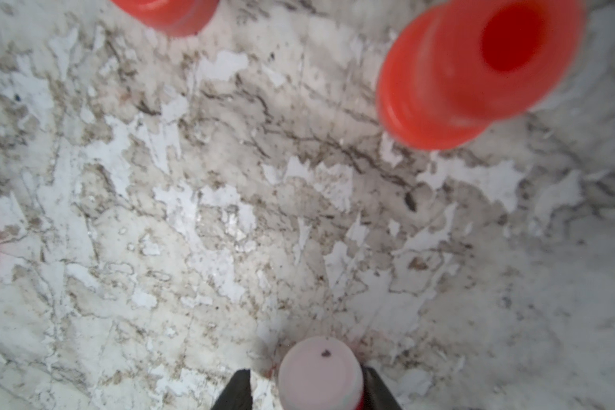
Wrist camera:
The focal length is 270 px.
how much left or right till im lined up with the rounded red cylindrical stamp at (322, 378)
Approximately 0.7 cm right.
